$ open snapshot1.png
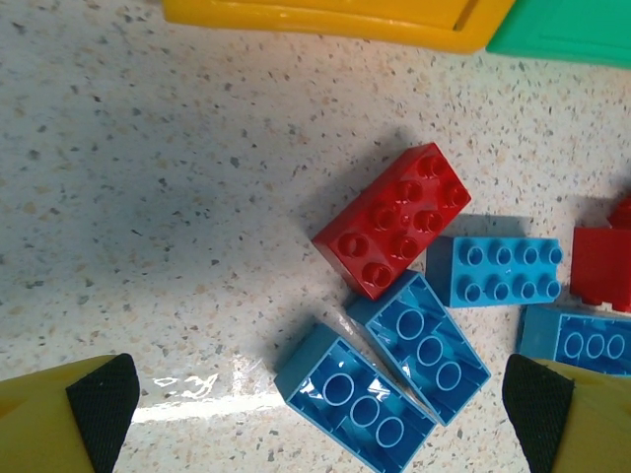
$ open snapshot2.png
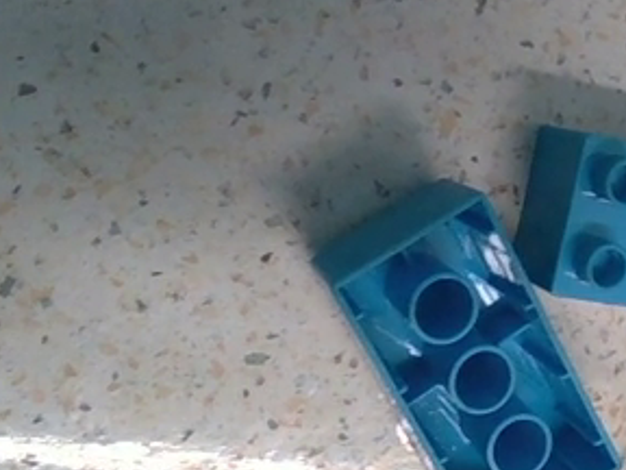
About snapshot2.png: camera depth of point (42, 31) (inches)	5.8
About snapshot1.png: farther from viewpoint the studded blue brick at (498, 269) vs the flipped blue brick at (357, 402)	studded blue brick
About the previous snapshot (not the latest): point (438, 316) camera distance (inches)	6.5
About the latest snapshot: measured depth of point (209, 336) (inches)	6.5
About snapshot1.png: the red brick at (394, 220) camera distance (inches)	6.0
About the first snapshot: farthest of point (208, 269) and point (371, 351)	point (371, 351)
